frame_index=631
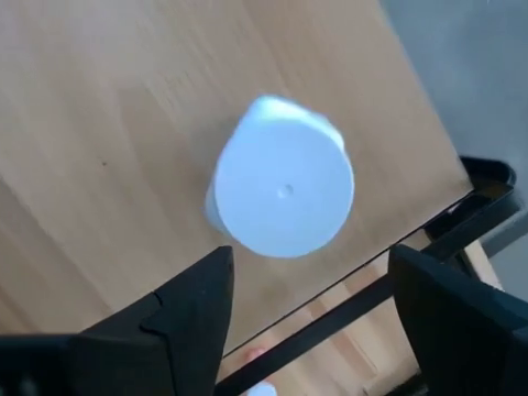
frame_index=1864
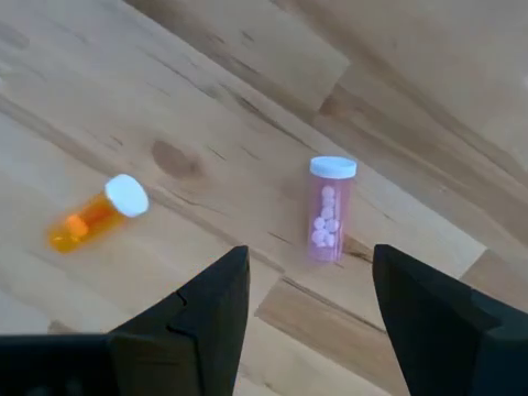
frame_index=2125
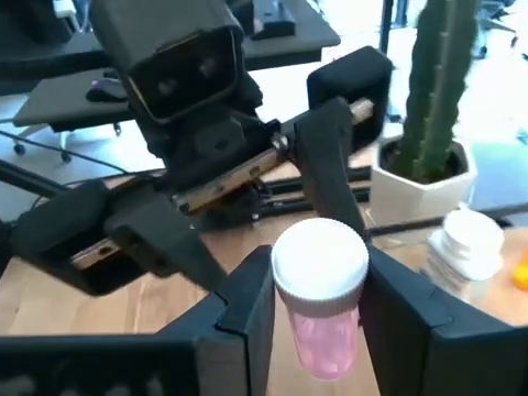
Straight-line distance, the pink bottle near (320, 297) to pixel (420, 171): 42.5 cm.
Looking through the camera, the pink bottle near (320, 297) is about 8.5 cm away.
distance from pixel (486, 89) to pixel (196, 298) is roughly 272.6 cm
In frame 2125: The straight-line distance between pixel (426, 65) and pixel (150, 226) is 37.1 cm.
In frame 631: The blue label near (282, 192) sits 9.7 cm from the camera.
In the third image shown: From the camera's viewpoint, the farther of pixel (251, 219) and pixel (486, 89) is pixel (486, 89).
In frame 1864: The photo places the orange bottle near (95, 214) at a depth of 23.5 cm.
